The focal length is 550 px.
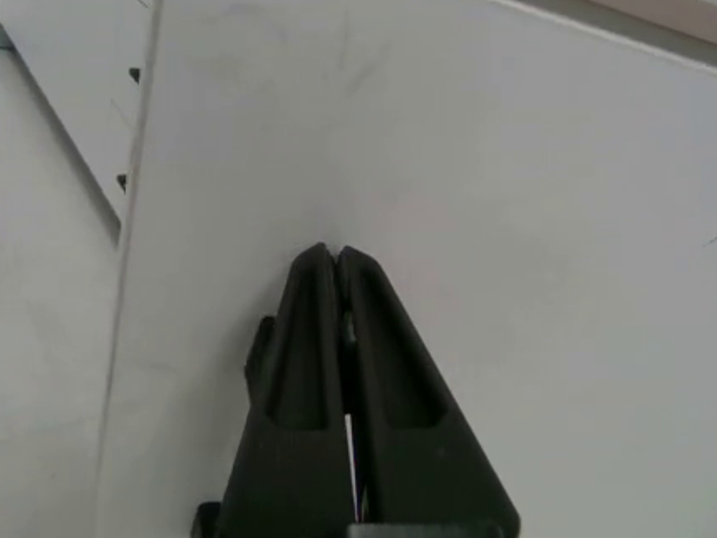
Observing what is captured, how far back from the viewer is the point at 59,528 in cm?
64.7

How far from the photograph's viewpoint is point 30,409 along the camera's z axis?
0.759 metres

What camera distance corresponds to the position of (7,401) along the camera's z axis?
0.754 meters

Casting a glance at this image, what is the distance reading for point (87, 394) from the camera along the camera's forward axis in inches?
31.60

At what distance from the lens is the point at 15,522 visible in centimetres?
63.6

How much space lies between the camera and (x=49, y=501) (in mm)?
667

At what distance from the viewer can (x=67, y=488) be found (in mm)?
688

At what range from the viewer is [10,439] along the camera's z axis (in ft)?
2.338

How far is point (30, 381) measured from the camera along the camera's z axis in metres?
0.793
